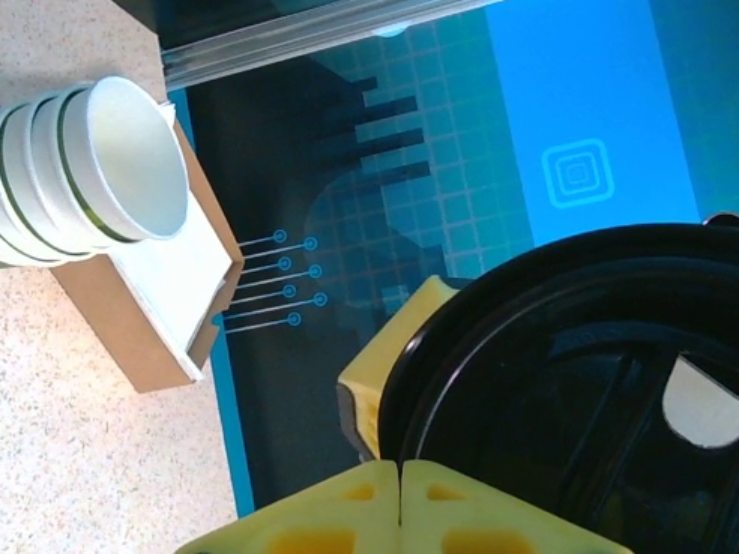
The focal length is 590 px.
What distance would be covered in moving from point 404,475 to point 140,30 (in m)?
0.753

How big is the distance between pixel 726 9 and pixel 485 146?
1.043ft

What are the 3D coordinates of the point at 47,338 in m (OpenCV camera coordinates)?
(-0.253, 0.048, 0.465)

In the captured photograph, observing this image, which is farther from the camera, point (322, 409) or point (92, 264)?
point (322, 409)

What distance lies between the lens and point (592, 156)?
0.693m

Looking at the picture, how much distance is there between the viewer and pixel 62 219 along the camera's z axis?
29.2 cm

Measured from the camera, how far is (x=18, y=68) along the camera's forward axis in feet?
1.624

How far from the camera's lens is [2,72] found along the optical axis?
0.476 meters

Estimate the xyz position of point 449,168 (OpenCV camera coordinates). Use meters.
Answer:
(0.101, -0.136, 0.732)

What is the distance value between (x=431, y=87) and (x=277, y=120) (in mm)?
209

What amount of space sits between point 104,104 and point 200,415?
17.40 inches

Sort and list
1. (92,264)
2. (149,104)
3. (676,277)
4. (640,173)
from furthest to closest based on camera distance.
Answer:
(640,173) → (92,264) → (149,104) → (676,277)

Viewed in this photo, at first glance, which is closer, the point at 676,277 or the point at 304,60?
the point at 676,277

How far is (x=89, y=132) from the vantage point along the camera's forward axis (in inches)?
10.82

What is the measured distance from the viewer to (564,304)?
0.096 m

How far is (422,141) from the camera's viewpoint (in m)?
0.741

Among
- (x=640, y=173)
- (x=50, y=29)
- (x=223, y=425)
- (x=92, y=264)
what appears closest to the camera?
(x=92, y=264)

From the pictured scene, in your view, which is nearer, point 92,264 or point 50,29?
point 92,264

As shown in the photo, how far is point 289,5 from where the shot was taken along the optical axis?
726mm

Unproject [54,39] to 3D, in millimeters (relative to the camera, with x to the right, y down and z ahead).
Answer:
(-291, -220, 547)

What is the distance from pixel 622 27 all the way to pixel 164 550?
759mm

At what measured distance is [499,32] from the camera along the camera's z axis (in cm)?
72.4

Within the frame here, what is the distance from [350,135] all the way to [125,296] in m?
0.381
